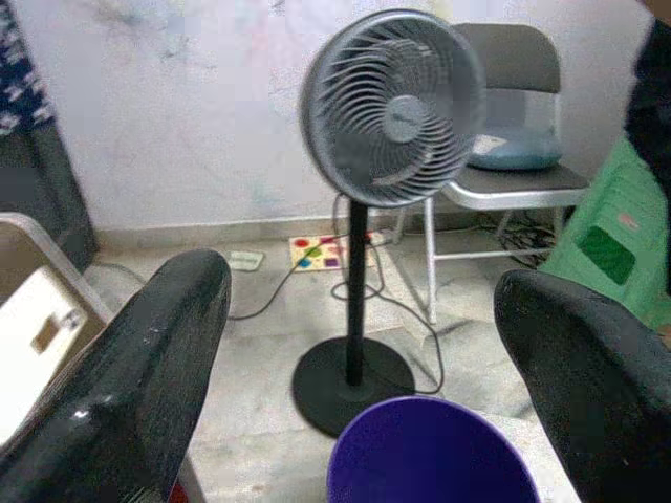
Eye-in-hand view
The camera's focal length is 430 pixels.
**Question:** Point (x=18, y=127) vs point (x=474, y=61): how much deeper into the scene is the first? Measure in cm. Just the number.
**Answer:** 35.0

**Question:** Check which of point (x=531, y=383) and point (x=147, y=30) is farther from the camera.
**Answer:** point (x=147, y=30)

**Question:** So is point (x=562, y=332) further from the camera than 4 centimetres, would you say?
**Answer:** Yes.

